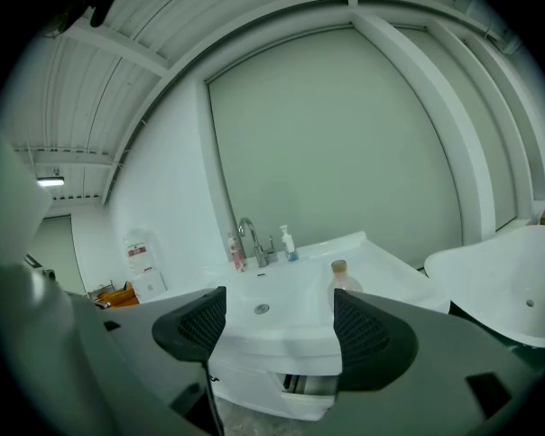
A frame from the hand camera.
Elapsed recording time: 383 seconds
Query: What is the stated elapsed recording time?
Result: 383 seconds
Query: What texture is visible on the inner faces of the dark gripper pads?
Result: Ridged, with parallel grooves
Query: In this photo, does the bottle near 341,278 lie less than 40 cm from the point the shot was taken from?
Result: yes
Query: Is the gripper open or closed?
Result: The gripper is open.
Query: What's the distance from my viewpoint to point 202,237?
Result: approx. 85.3 cm
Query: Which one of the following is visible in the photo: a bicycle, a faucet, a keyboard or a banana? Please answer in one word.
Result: Faucet
